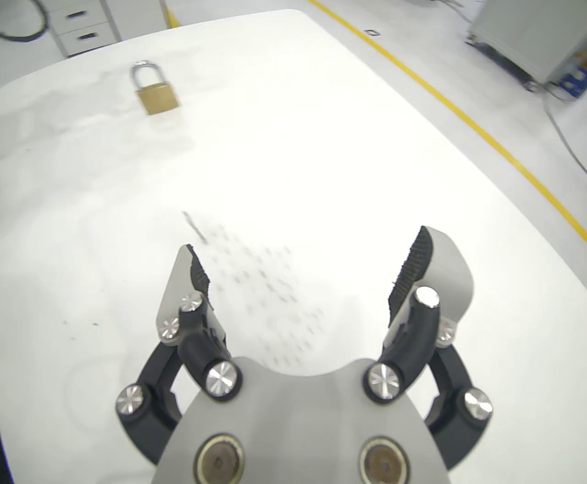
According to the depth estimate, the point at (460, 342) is 0.193 meters from the camera.
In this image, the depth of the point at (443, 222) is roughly 0.247 meters.
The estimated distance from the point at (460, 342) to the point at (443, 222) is 0.125 meters.
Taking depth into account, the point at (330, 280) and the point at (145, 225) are 0.193 meters apart.
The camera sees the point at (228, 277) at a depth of 0.200 meters.
